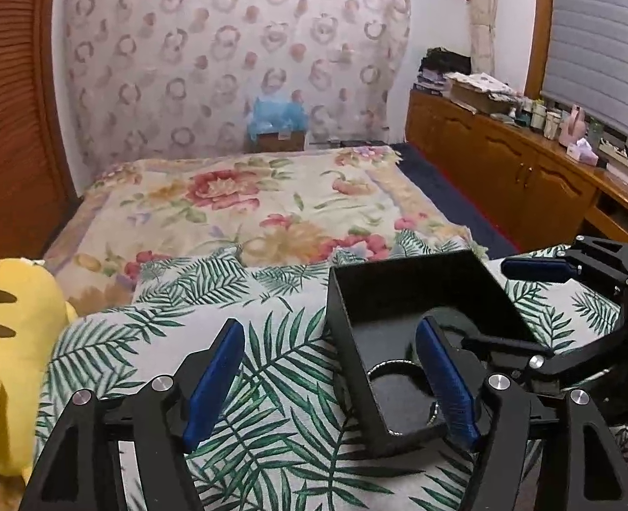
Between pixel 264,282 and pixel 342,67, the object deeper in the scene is pixel 342,67.
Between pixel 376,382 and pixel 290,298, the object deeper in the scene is pixel 290,298.
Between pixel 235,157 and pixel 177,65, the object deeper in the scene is pixel 177,65.
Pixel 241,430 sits 17 centimeters from the camera.
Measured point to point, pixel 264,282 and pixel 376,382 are 45 centimeters apart.
